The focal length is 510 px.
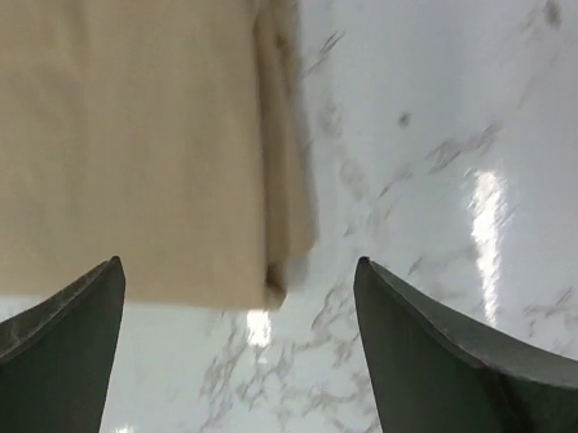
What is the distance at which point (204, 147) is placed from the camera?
0.264m

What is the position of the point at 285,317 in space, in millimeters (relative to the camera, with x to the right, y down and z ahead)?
(-3, 61, 308)

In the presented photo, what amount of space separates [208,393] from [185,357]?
0.093ft

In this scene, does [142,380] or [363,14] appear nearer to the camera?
[363,14]

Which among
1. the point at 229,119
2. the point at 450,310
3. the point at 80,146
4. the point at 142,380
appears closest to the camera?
the point at 450,310

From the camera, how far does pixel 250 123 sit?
0.251m

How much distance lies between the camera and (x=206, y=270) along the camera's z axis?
0.278 m

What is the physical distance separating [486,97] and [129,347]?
270 mm

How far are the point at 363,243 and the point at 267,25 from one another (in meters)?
0.128

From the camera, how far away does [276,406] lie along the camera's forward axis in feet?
1.055

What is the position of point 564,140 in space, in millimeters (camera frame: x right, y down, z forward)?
(131, -37, 251)

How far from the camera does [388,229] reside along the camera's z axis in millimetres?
281

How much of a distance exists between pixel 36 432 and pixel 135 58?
0.229 metres

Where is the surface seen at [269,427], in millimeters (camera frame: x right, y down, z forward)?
(-13, 135, 326)

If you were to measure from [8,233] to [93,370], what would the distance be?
0.255 metres

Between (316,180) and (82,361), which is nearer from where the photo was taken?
(82,361)

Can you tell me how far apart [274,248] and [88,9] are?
0.169 m

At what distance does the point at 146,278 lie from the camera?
294 mm

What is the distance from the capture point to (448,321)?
0.101m

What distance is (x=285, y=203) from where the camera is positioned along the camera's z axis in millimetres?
286

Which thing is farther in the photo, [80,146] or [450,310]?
[80,146]

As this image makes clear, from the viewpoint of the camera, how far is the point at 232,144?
0.256 m

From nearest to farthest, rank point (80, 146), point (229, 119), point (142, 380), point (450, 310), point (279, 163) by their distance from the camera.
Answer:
point (450, 310), point (229, 119), point (279, 163), point (80, 146), point (142, 380)
